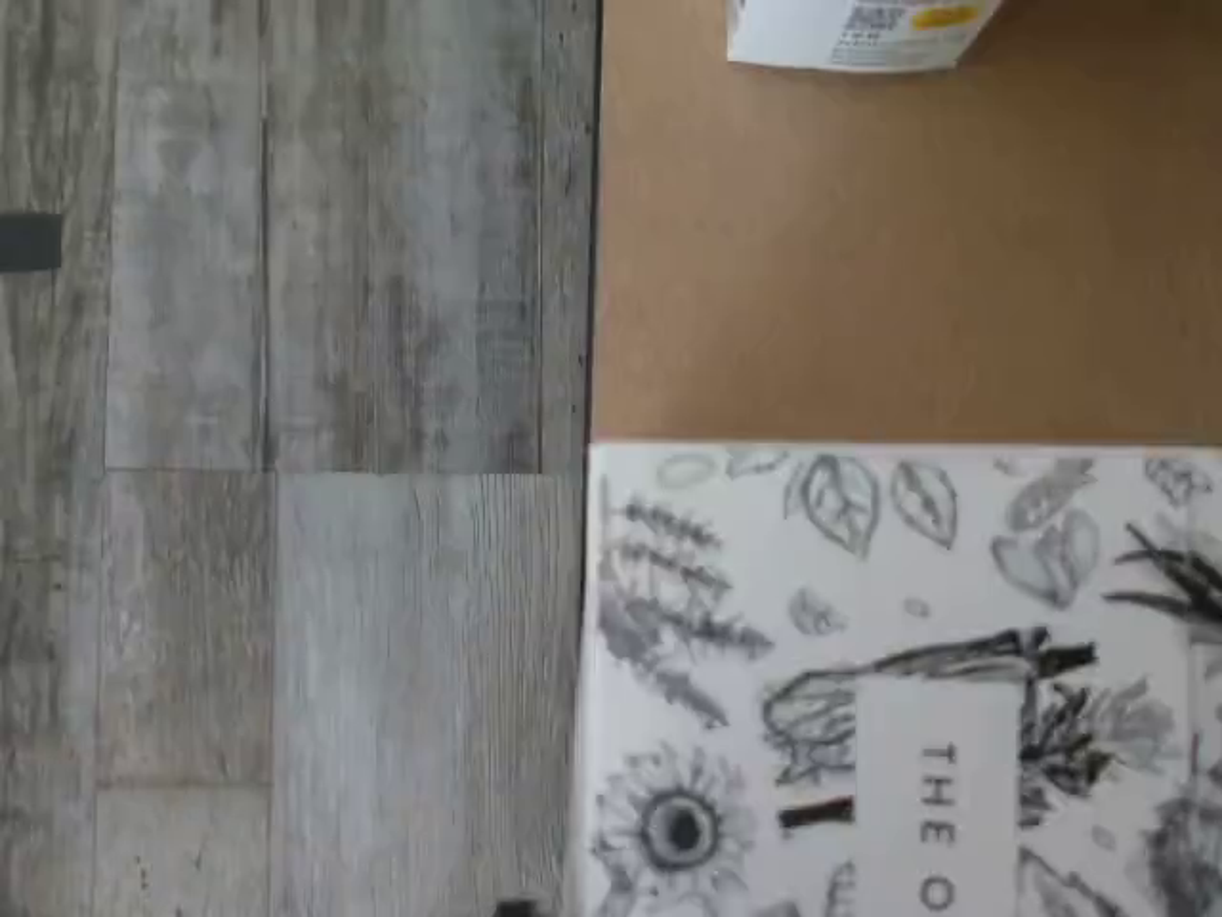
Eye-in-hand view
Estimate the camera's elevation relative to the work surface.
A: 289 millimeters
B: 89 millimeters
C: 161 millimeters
A

